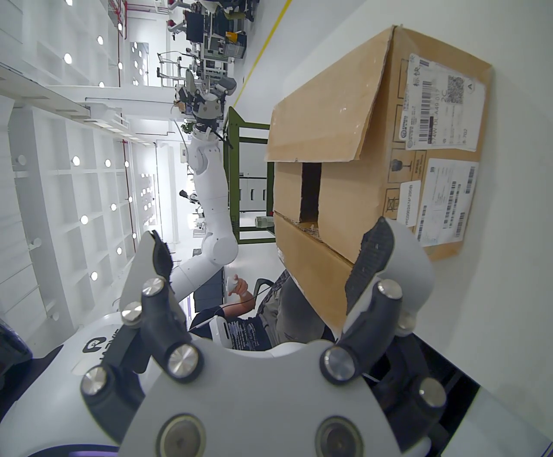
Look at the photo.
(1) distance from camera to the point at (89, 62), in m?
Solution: Approximately 4.743 m.
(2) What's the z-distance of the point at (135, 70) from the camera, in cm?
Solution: Maybe 583.5 cm.
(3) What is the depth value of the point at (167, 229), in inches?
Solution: 280.1 in, roughly.
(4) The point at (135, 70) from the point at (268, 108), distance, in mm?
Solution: approx 5954 mm
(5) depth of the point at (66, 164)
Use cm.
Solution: It's about 455.4 cm away.
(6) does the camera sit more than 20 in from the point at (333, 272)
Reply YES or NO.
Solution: NO
